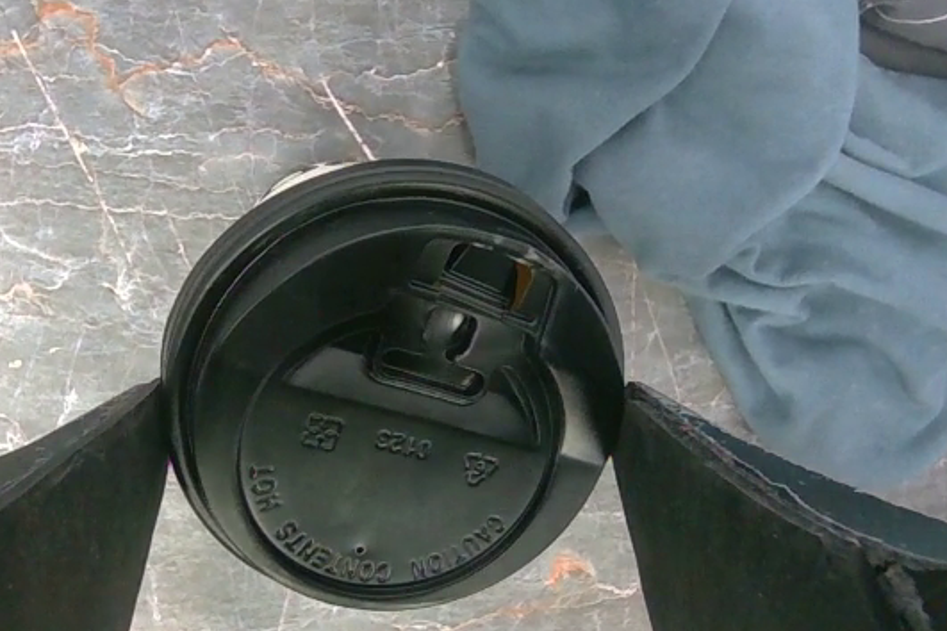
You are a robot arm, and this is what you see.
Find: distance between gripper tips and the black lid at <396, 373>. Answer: approximately 16 millimeters
